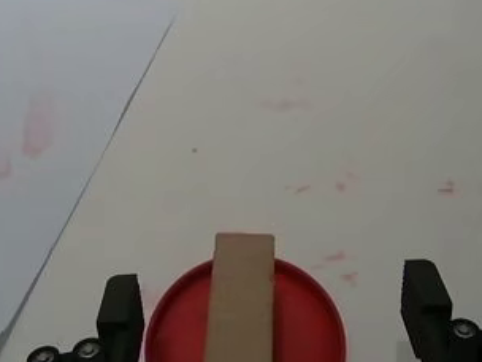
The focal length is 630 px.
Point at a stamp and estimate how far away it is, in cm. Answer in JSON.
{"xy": [243, 324], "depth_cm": 18.6}
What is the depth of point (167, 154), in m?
0.274
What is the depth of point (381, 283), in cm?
23.4
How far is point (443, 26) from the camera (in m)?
0.337
